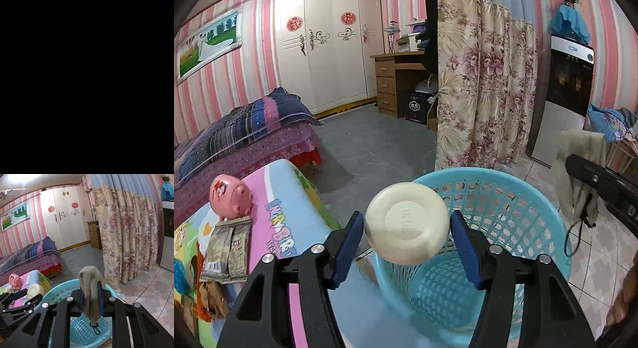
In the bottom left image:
1. How far does the basket @ <58, 290> lie from the point of view of this shot? Reply in plain English.
Its depth is about 285 millimetres.
2. How far does the surface at <59, 199> lie from the point of view of this shot? Reply in plain English.
Its depth is about 1913 millimetres.
3. How far does the surface at <157, 295> lie from the point of view of this shot? Reply in plain English.
Its depth is about 555 millimetres.
